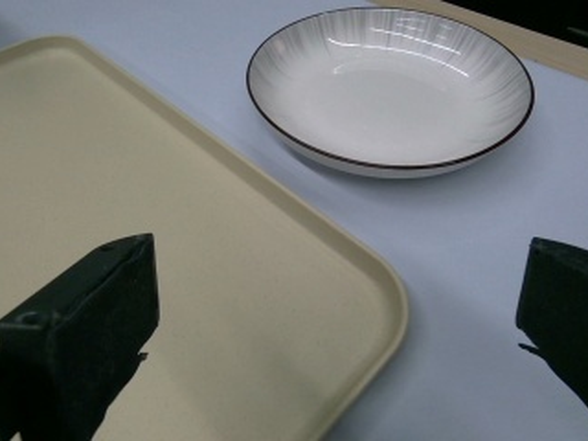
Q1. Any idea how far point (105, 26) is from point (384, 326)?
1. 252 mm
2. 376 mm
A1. 2.

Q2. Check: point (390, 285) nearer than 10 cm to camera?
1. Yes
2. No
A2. 2.

